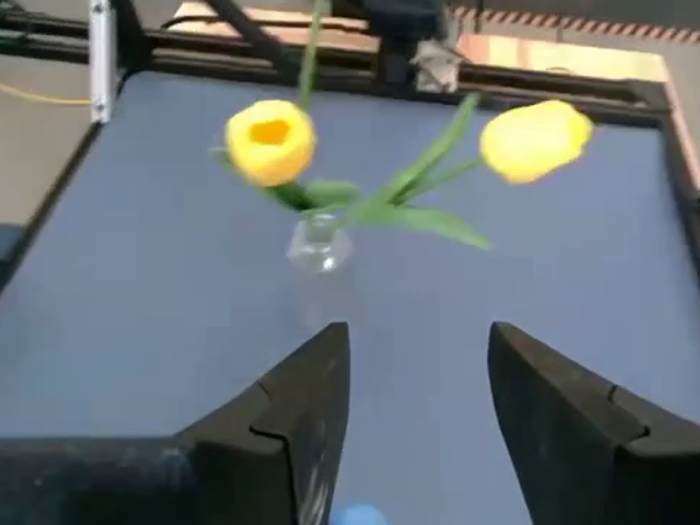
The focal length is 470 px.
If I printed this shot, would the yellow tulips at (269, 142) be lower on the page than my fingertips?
no
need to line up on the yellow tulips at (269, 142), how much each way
left by 5.3 centimeters, then up by 3.7 centimeters
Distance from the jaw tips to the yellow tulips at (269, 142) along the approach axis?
9.2 centimeters
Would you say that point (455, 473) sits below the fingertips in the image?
yes
